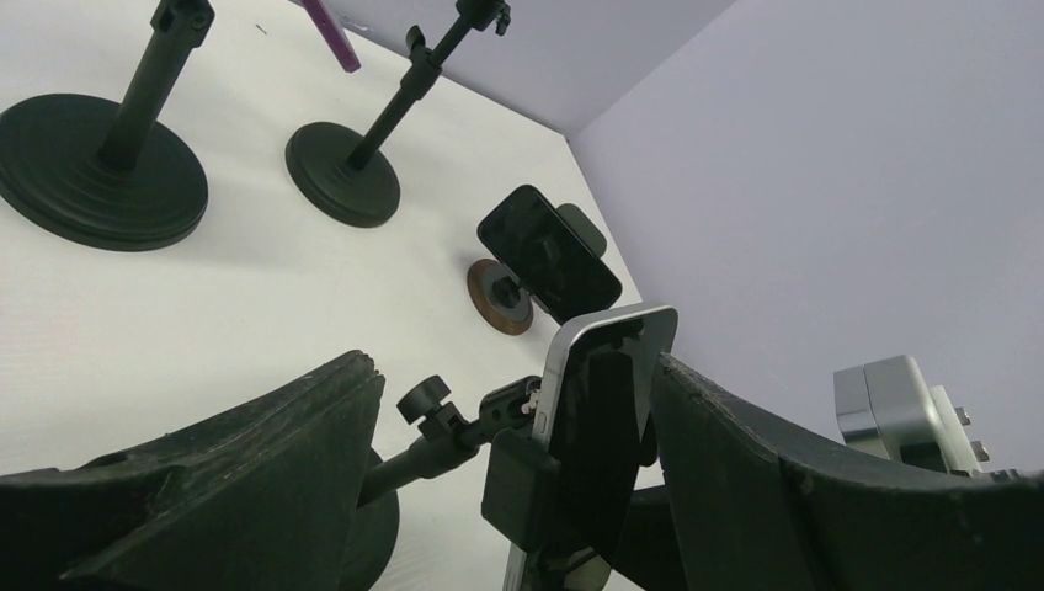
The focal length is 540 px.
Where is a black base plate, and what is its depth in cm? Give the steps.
Location: (353, 193)
Edges: (295, 133), (390, 216)
Size in pixels = √((390 − 295)² + (216 − 133)²) = 126 px
Physical size ≈ 10.8 cm
Distance = focal length × physical size ÷ size in pixels = 540 × 10.8 ÷ 126 = 46.3 cm
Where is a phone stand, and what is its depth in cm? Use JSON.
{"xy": [102, 177], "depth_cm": 32.6}
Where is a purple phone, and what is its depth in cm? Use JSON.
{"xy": [328, 27], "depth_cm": 25.3}
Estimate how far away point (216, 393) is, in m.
0.328
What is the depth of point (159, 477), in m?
0.064
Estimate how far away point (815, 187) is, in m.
0.759
